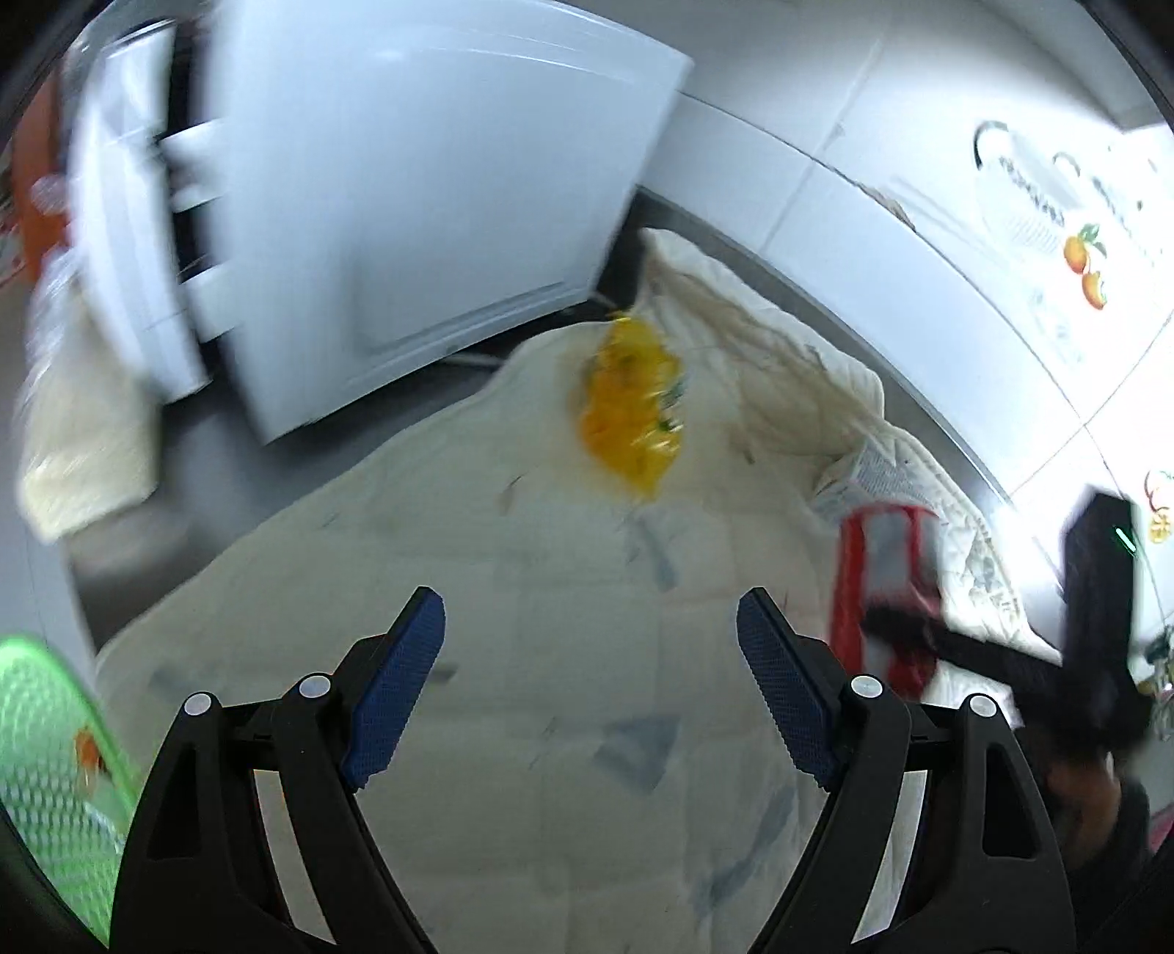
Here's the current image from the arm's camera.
The yellow crinkled wrapper is approximately 56 millimetres in width.
The estimated length of the yellow crinkled wrapper is 108 millimetres.
The segment joining the crumpled cream cloth at (558, 588) and the yellow crinkled wrapper at (633, 408) has a length of 113 millimetres.
